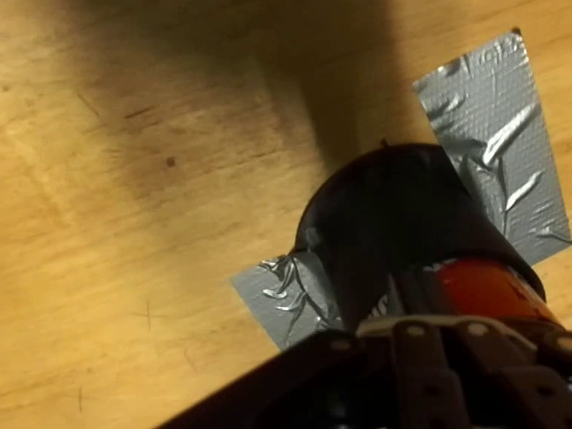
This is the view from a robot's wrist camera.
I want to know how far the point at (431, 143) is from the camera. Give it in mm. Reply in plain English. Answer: From the viewpoint of this photo, the point at (431, 143) is 243 mm away.
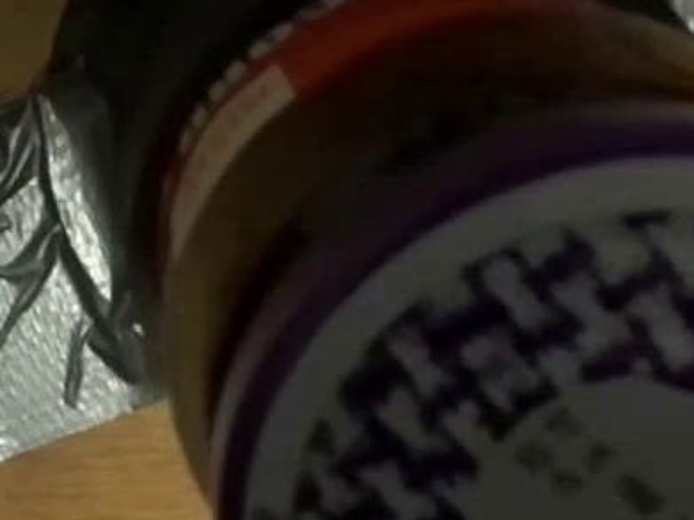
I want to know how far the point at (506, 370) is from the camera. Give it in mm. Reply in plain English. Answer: From the viewpoint of this photo, the point at (506, 370) is 108 mm away.
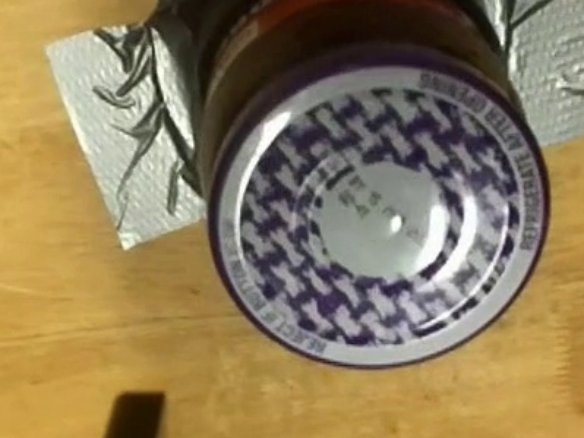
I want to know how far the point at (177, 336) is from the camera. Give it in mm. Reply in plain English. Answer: From the viewpoint of this photo, the point at (177, 336) is 367 mm away.
